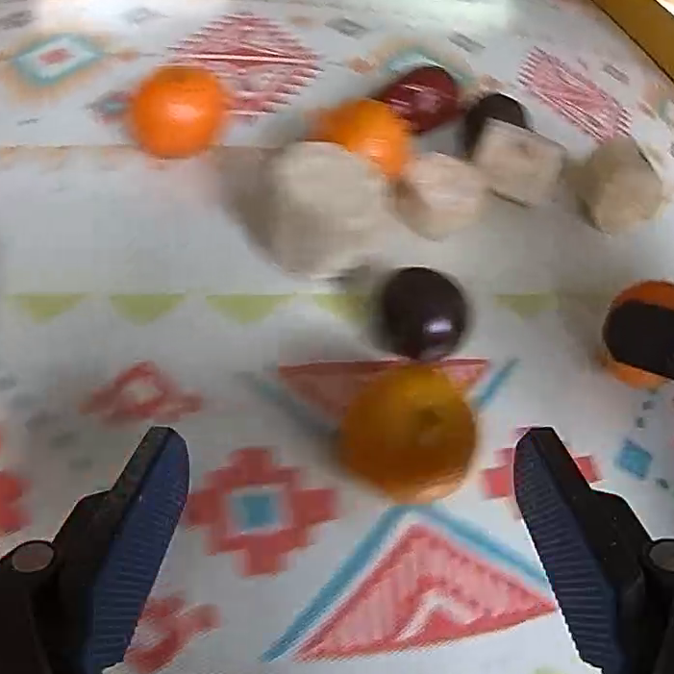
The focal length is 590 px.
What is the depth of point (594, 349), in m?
0.192
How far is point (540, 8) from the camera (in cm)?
40.7
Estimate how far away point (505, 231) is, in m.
0.221
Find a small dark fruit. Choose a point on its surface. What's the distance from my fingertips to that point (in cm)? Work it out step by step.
Where the fingertips would meet: pixel (351, 435), depth: about 13.1 cm
Small dark fruit: pixel (421, 307), depth: about 16.0 cm
Forward = object depth - fingertip depth = 16.0 - 13.1 = 2.9 cm
Right of the fingertips: about 1.9 cm
Down from the fingertips: about -2.8 cm
Distance = sqrt(forward^2 + right^2 + down^2) = sqrt(2.9^2 + 1.9^2 + (-2.8)^2) = 4.5 cm
